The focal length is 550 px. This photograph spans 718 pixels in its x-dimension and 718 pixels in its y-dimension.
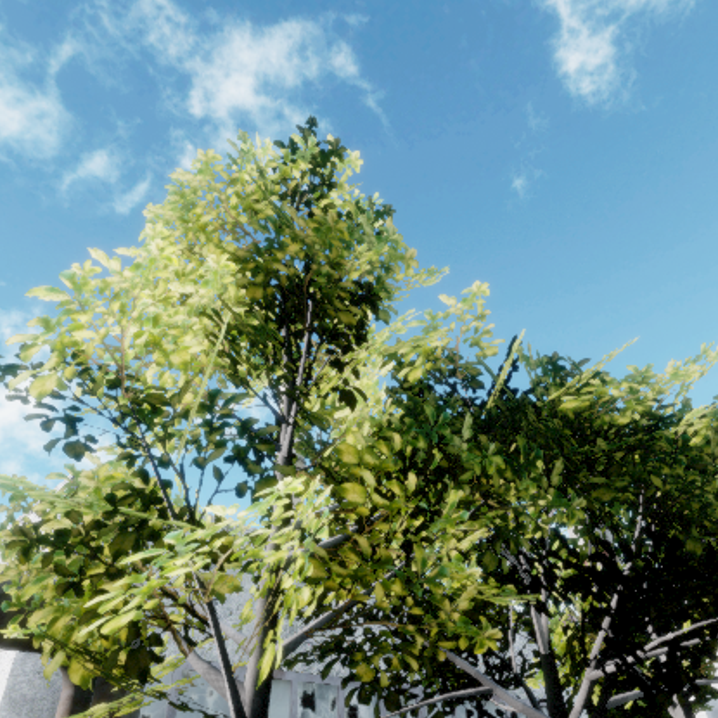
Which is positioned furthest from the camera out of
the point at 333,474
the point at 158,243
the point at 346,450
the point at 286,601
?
the point at 333,474

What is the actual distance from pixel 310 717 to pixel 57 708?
2188cm

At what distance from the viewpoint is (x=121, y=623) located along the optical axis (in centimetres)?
331

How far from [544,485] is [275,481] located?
239cm

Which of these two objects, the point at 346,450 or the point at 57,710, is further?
the point at 57,710

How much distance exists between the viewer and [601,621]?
693 centimetres

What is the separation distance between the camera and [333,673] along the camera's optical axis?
12.0 m

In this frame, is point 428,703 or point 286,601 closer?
point 286,601

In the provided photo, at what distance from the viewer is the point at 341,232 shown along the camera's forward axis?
464 centimetres

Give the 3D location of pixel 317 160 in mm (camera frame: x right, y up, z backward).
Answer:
(-478, 2496, -7163)

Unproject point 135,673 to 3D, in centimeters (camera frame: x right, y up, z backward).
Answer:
(-131, -189, -340)

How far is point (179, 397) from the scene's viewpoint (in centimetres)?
438

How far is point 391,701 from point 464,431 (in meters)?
4.46

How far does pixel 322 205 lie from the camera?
7.25 m

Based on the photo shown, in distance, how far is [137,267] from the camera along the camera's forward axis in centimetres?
317

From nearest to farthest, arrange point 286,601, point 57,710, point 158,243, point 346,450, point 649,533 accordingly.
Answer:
1. point 158,243
2. point 286,601
3. point 346,450
4. point 649,533
5. point 57,710

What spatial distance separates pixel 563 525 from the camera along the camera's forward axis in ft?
49.2

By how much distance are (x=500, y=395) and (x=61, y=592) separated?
576cm

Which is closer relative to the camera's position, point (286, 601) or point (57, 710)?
point (286, 601)

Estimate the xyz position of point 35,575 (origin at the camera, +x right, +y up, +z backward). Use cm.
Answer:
(-275, -188, -501)

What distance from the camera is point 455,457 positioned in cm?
442

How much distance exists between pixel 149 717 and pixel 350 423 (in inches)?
875

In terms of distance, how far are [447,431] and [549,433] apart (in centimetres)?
141
